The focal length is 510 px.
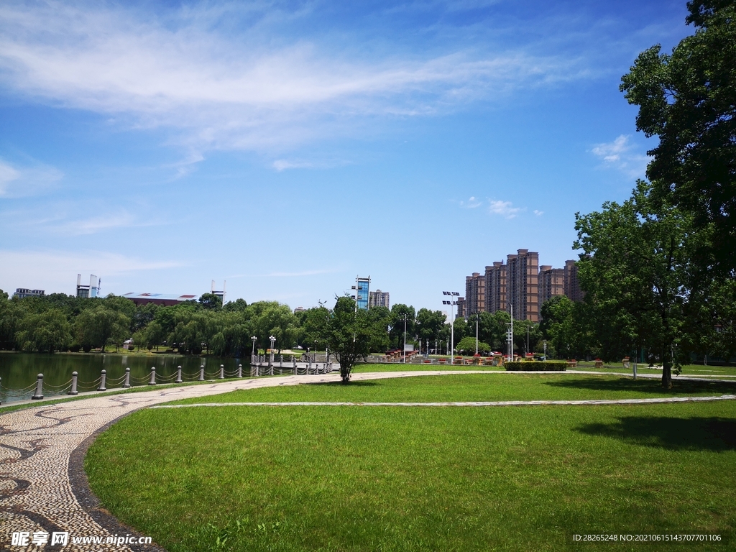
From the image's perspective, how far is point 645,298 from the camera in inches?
1043

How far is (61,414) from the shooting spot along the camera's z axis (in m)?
14.6

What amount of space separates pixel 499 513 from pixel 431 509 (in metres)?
0.88

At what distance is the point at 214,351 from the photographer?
3076 inches

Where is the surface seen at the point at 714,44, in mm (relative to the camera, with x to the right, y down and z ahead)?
(8184, -5470, 11922)

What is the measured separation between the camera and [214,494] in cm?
698

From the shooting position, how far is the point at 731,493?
7.49m

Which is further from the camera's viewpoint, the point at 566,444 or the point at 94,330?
the point at 94,330

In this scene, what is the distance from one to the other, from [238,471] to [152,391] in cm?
1664

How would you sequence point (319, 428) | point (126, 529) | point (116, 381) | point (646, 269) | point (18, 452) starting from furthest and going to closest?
point (116, 381), point (646, 269), point (319, 428), point (18, 452), point (126, 529)

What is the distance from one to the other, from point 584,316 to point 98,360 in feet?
183

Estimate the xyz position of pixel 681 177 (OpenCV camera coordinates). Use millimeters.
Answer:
(8335, -2613, 13453)

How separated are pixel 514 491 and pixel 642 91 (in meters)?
11.9

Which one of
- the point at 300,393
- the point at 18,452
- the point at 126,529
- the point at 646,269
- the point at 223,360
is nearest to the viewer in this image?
the point at 126,529

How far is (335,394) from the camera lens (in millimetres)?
21141

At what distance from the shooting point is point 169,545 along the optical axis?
538 centimetres

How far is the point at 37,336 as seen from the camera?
65.9 meters

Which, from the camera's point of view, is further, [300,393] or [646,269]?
[646,269]

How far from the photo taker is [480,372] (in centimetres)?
3894

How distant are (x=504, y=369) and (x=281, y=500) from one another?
1653 inches

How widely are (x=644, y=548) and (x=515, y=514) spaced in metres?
1.47

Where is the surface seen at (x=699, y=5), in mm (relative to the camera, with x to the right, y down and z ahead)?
(8941, -7294, 13617)

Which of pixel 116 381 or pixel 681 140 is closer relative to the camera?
pixel 681 140
